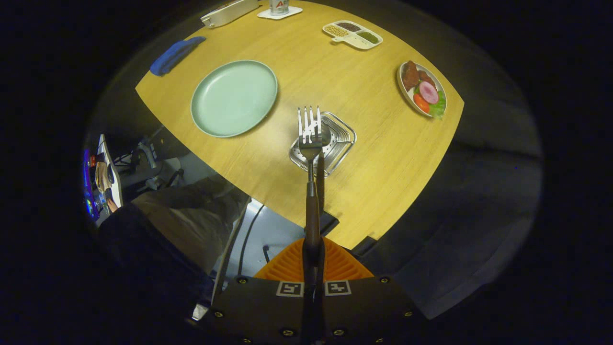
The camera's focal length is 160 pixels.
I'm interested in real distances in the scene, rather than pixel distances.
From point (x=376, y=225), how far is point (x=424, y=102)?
Roughly 16.0 inches.
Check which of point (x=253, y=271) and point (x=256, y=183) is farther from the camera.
Point (x=253, y=271) is the more distant one.
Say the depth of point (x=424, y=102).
Roughly 11.3 inches.
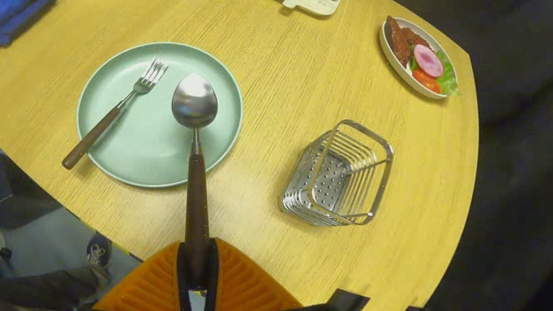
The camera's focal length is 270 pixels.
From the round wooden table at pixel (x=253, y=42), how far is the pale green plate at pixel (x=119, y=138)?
Roughly 10.3 inches.
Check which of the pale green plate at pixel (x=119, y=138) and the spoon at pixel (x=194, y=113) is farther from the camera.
The pale green plate is the more distant one.
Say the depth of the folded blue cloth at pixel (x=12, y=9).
Roughly 9.1 inches.
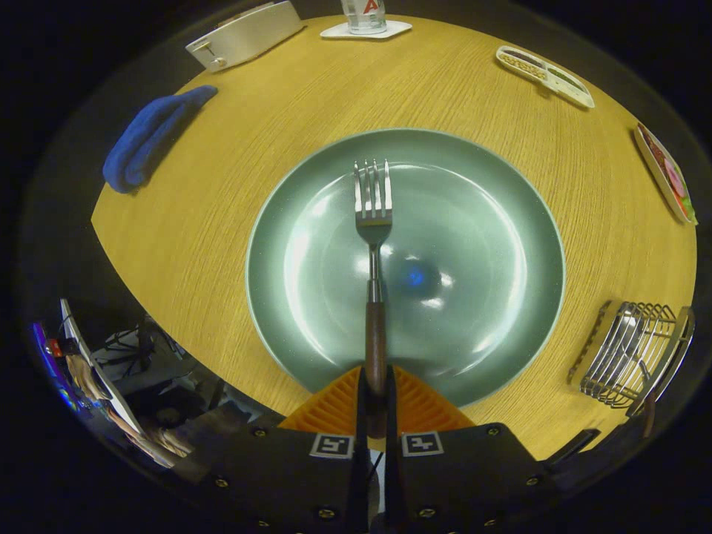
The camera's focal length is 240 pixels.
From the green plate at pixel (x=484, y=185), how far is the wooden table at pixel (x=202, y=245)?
Roughly 9.4 inches.
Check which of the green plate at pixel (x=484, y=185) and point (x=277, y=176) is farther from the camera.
Point (x=277, y=176) is the more distant one.
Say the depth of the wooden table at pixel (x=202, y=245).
Roughly 7.6 inches.
